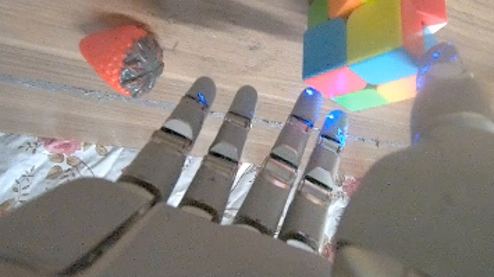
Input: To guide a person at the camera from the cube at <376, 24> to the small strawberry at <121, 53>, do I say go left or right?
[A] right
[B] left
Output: [B]
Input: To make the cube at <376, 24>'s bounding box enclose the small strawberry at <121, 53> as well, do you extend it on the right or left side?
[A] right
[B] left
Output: [B]
